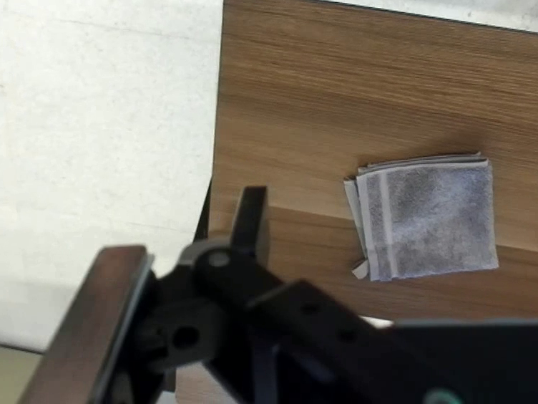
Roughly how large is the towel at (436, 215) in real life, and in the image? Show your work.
True span: about 18.2 cm
Edge pixels: (355, 223), (491, 210)
Span in pixels = sqrt((491 - 355)^2 + (223 - 210)^2) = 137 px
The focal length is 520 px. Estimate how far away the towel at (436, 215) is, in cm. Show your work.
Distance = focal length * true span / span in pixels = 520 * 18.2 / 137 = 69.1 cm
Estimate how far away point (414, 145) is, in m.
0.67
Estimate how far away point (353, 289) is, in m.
0.79
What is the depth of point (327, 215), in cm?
73.5
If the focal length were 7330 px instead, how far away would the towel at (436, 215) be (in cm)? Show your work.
Distance = focal length * true span / span in pixels = 7330 * 18.2 / 137 = 973.8 cm
